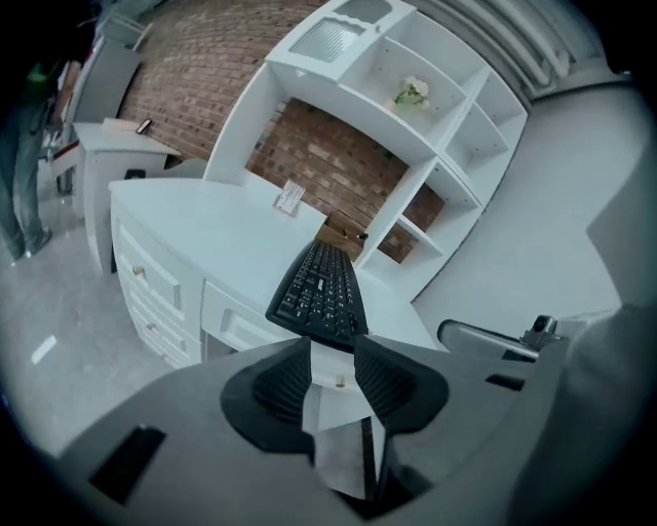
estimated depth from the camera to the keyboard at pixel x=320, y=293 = 21.5 cm
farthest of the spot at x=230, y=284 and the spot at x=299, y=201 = The spot at x=299, y=201
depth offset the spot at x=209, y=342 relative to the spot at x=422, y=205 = -45.3 cm
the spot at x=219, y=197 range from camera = 42.6 cm
